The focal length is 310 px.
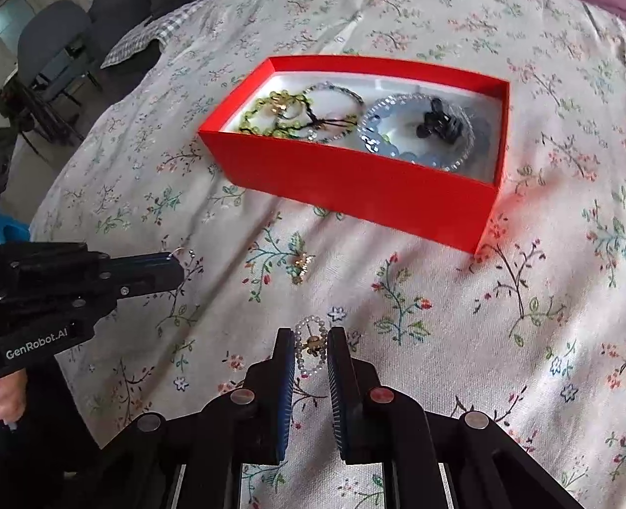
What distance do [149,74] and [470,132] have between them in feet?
2.437

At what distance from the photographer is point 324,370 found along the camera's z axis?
150 mm

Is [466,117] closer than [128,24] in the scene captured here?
Yes

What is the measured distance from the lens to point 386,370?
13.6 centimetres

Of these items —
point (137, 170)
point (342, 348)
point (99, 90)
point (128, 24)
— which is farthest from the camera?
point (99, 90)

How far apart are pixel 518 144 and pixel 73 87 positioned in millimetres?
3586

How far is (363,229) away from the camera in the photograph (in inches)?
7.12

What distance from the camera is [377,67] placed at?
0.579 feet

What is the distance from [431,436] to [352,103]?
0.615ft

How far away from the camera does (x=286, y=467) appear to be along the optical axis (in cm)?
12.4

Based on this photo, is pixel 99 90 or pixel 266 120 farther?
pixel 99 90

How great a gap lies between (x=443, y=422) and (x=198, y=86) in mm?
403

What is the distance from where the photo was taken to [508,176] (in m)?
0.169

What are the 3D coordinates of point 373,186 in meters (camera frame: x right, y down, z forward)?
(0.030, -0.034, 0.149)

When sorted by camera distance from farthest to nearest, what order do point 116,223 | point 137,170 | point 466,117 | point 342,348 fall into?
point 137,170, point 116,223, point 466,117, point 342,348

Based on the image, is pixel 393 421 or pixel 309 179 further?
pixel 309 179

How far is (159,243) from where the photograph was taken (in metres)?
0.220

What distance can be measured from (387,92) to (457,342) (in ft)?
0.515

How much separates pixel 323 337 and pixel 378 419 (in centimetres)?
8.8

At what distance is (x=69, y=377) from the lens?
193 mm

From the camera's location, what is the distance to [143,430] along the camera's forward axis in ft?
0.202

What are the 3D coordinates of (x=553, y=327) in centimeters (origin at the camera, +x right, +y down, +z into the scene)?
(12.3, 3.7, 11.9)

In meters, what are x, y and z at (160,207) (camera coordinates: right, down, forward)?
(-0.128, -0.040, 0.236)
